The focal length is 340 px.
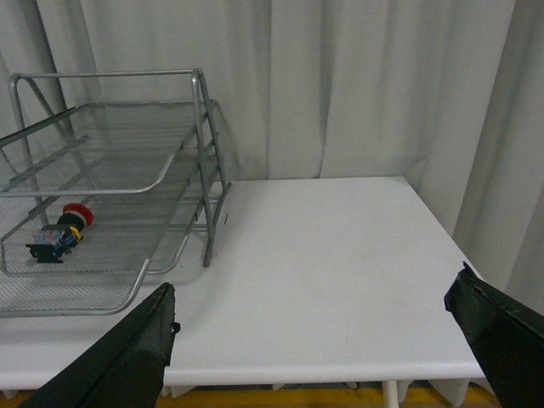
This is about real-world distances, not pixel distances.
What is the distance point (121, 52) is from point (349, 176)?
51.5 cm

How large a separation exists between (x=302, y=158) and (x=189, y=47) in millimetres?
308

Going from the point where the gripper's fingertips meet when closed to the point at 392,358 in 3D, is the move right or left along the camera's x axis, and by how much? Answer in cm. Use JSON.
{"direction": "right", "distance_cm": 12.5}

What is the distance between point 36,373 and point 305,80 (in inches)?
23.59

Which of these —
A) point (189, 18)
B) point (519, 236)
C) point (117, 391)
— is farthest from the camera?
point (519, 236)

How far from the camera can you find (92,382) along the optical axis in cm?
6.4

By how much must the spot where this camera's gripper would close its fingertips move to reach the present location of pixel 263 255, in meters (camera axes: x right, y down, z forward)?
(-0.021, 0.052, 0.435)

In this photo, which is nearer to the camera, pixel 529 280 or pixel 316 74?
pixel 316 74

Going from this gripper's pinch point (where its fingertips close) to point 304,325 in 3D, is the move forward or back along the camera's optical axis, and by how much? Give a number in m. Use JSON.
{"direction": "forward", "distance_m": 0.315}

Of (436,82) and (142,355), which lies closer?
(142,355)

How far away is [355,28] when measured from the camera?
0.591 m

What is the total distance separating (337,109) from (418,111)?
0.167m

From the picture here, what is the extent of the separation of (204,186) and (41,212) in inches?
10.16

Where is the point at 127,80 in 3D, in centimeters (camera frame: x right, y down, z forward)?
(-27.5, -24.2, 63.6)

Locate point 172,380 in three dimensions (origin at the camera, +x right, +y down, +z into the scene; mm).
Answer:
(-108, 186, 363)

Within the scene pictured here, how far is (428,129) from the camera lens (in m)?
0.692

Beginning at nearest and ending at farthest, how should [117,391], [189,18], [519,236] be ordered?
[117,391]
[189,18]
[519,236]

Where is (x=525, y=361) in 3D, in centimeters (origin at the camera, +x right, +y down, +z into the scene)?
(5.6, 3.4, 7.5)

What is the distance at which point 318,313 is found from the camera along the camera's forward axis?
1.416 ft

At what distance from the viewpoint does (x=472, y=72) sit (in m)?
0.606

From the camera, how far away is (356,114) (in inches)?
26.50

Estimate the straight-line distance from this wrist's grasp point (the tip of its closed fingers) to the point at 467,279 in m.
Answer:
0.047

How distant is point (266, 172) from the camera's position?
751mm

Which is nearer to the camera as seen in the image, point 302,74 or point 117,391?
point 117,391

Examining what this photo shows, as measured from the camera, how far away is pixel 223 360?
14.86 inches

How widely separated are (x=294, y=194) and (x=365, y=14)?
348 mm

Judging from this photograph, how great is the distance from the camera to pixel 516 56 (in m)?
0.616
